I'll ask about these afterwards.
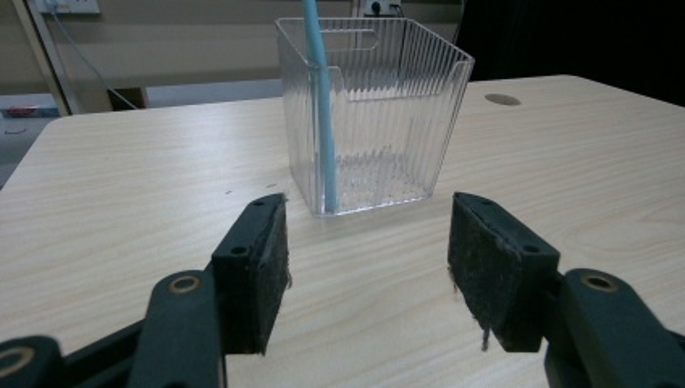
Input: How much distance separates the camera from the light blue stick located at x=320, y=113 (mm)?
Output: 200mm
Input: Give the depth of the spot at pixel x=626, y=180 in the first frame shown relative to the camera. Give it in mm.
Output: 317mm
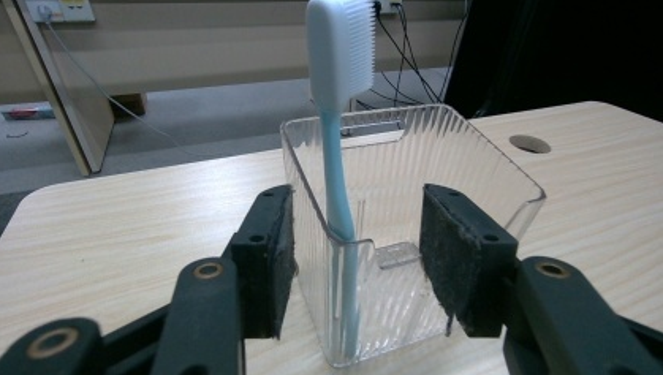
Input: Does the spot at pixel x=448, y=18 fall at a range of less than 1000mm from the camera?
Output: no
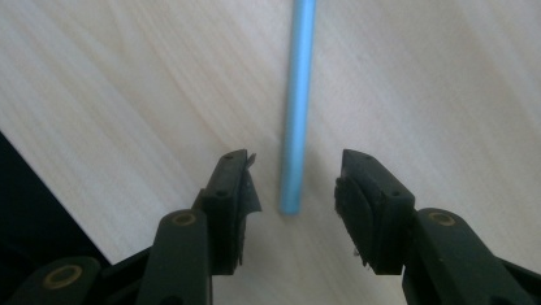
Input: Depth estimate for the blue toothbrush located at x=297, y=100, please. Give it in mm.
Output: 125mm
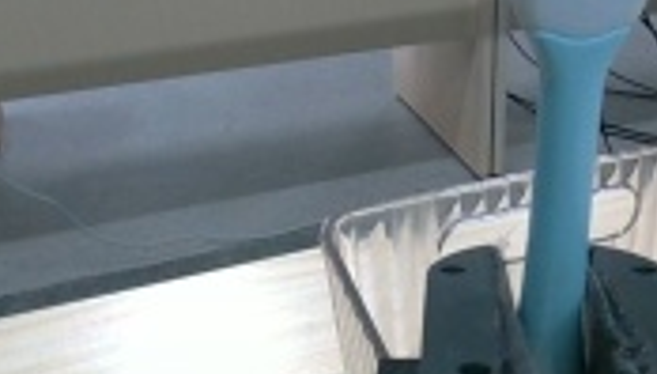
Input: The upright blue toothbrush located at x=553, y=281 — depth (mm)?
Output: 88mm
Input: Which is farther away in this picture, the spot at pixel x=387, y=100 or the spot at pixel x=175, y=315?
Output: the spot at pixel x=387, y=100
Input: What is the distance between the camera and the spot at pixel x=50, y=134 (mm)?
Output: 2124mm
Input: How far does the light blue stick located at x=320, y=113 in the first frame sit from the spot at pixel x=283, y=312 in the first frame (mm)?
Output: 109mm
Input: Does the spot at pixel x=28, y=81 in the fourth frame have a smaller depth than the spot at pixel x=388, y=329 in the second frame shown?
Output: no
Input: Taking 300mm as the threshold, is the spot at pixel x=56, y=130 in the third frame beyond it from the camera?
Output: no
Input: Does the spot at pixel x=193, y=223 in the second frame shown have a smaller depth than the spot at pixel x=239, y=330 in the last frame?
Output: yes
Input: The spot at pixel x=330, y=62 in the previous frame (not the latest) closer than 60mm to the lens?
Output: no
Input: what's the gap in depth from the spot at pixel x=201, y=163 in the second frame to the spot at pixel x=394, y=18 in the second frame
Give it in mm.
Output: 1105mm
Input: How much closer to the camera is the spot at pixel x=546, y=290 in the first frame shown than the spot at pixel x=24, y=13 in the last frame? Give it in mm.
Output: 1297mm
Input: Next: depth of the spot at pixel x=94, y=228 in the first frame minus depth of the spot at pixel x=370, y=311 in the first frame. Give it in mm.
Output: 36mm
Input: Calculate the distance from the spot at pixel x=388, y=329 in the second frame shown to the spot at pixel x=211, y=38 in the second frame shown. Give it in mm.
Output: 1357mm
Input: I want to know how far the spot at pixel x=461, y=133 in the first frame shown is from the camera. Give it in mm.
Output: 381mm
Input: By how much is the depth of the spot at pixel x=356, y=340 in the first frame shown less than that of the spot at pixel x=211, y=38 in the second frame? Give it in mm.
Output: 1113mm
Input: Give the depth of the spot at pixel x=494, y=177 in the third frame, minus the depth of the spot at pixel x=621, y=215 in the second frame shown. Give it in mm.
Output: -182mm
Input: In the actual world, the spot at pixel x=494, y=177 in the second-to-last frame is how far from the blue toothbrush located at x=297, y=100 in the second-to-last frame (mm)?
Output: 103mm
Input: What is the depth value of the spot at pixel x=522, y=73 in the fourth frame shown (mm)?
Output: 1975mm
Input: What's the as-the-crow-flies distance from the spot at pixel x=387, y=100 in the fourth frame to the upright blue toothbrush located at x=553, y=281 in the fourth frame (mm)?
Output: 2099mm
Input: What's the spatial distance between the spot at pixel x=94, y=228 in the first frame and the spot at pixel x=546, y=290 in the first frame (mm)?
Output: 246mm
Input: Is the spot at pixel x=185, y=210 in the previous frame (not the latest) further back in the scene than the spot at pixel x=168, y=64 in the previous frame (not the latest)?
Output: no
